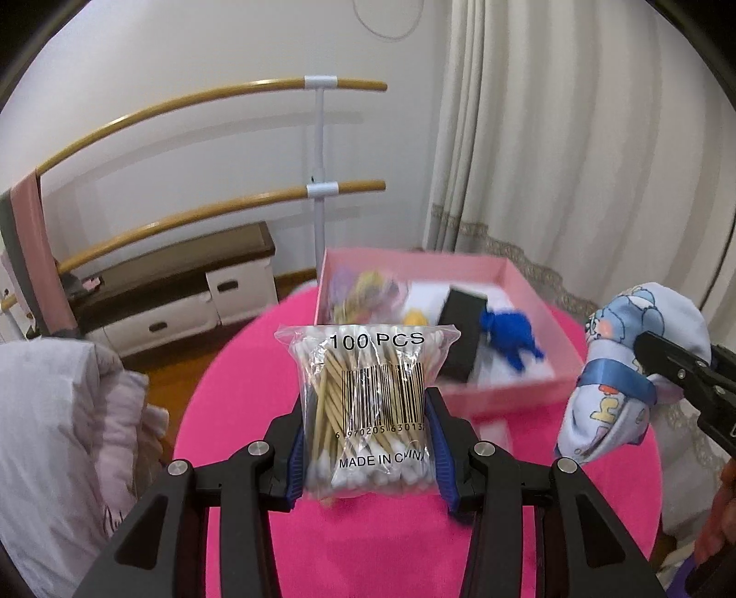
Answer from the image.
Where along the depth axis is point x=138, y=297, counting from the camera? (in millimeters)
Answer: 931 millimeters
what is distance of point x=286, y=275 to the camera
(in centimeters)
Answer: 157.8 centimeters
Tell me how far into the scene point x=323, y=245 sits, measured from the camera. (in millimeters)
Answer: 1259 millimeters
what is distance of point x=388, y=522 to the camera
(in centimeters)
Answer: 18.7 centimeters
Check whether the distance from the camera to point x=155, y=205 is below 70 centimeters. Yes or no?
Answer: No
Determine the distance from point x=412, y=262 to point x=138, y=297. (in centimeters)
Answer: 110.7 centimeters
